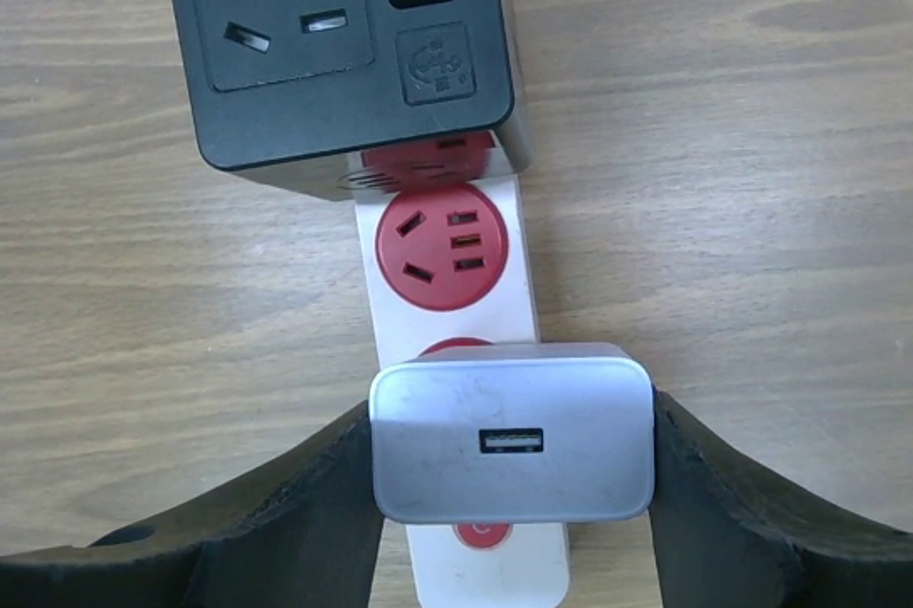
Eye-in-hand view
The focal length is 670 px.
Counting items across the picture from one side, which side, right or left, should you count from for the black cube adapter at pixel (348, 49) to be counted after the white charger at pixel (501, 432)? Answer: right
Name the side of the white charger at pixel (501, 432) where the black cube adapter at pixel (348, 49) isn't, right or left. Answer: right
Suppose a depth-based mist overlay is applied to the picture. Which of the white power strip at pixel (476, 571) or the black cube adapter at pixel (348, 49) would be hidden less by the mist? Answer: the black cube adapter
